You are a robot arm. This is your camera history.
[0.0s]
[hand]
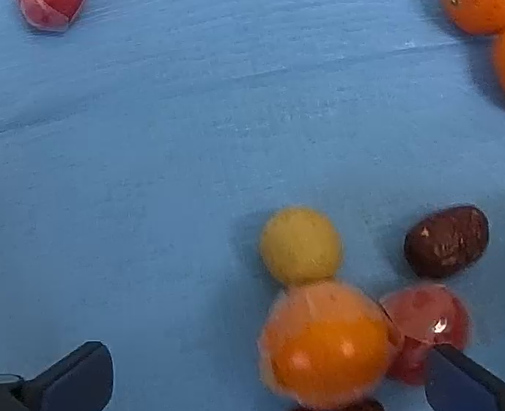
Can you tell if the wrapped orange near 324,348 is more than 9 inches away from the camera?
Nope.
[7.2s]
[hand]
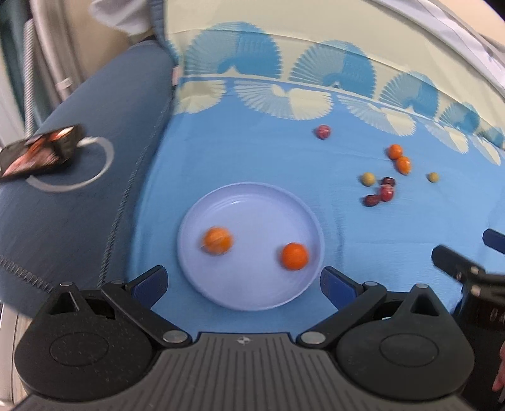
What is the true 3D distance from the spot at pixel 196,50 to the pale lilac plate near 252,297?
Estimated: 22.8 inches.
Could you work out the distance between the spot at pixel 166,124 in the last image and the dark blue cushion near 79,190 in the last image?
Approximately 12.4 inches.
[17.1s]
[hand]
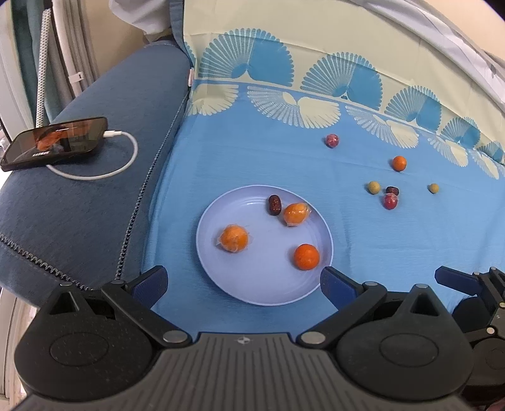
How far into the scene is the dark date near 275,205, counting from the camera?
Roughly 14.5 inches.
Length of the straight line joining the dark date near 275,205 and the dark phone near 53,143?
I get 13.1 inches.
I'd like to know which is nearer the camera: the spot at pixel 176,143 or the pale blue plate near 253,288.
The pale blue plate near 253,288 is closer.
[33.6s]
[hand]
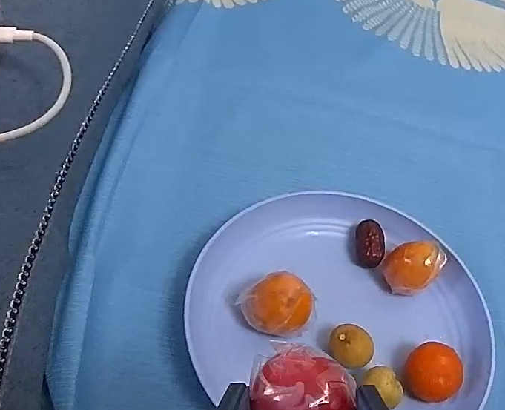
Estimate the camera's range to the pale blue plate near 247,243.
Somewhere near 14.0 inches.
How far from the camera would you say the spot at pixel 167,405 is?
The camera is 11.5 inches from the spot at pixel 167,405.
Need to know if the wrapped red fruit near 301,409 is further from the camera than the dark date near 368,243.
Nope.
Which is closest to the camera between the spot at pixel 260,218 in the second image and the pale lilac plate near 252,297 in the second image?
That would be the pale lilac plate near 252,297 in the second image.
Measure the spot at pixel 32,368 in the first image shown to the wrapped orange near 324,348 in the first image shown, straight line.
Close to 3.8 inches.
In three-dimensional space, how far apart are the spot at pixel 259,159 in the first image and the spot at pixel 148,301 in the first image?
Around 2.5 inches.
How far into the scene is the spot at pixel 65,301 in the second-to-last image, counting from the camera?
Close to 2.8 inches.
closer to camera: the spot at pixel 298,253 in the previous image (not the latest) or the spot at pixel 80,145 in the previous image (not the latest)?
The spot at pixel 80,145 in the previous image (not the latest) is closer to the camera.
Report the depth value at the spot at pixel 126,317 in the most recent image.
12.7 inches or so.
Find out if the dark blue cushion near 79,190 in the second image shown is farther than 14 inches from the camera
Nope.
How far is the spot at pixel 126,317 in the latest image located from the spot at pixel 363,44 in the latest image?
I'd say 14.7 inches.
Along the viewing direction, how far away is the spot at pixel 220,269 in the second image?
I'd say 11.9 inches.
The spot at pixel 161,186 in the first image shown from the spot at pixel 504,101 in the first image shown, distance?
Somewhere around 5.5 inches.
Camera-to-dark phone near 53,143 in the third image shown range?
Roughly 8.1 inches.
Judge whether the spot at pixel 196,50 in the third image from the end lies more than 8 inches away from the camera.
Yep.
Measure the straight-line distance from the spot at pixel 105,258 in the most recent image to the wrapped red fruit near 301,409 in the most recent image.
It comes to 9.2 inches.
